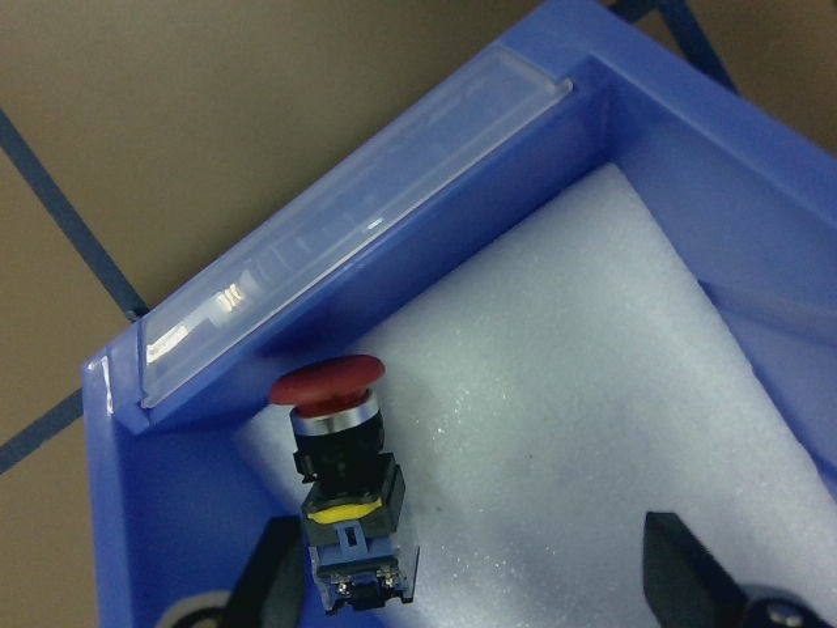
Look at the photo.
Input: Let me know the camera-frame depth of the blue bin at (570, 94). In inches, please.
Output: 6.4
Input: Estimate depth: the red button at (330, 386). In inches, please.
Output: 7.3
